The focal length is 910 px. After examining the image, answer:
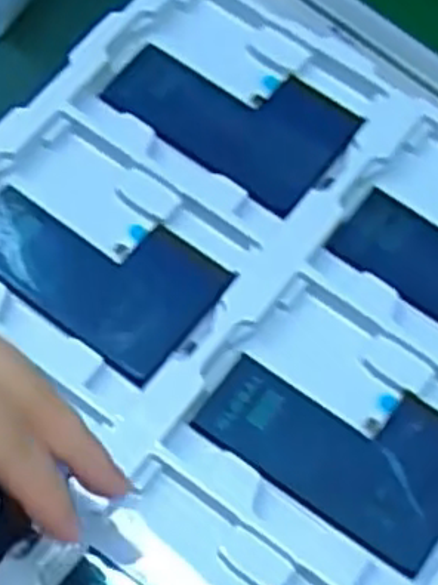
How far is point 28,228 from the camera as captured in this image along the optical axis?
0.408m

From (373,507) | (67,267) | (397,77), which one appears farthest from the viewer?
(397,77)

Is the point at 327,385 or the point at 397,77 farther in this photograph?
the point at 397,77

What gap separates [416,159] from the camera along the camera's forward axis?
0.431 metres

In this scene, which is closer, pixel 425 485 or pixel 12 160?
pixel 425 485

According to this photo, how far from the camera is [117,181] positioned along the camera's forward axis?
1.379 feet

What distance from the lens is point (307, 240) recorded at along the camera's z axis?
405 millimetres

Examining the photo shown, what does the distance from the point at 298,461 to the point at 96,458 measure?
0.108 meters

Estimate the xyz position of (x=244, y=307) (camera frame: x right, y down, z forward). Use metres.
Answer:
(0.011, 0.007, 0.388)

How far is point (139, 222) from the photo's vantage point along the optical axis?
41.0 cm

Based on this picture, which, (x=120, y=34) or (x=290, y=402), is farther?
(x=120, y=34)

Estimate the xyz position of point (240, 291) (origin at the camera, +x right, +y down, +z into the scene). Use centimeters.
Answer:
(0.9, 0.0, 39.2)

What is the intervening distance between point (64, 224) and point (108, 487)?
158mm

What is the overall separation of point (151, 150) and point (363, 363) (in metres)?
0.139

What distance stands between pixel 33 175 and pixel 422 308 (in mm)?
185

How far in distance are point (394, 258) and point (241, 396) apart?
93 mm

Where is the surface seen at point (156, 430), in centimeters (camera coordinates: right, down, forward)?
(-2.5, 5.6, 36.3)

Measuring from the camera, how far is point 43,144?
1.399ft

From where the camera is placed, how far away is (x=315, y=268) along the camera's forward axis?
0.400 meters

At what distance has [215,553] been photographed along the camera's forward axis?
0.350 meters

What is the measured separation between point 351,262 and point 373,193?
0.125 ft

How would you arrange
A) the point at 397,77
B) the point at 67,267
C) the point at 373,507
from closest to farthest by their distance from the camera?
the point at 373,507 → the point at 67,267 → the point at 397,77

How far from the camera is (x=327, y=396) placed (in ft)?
1.239
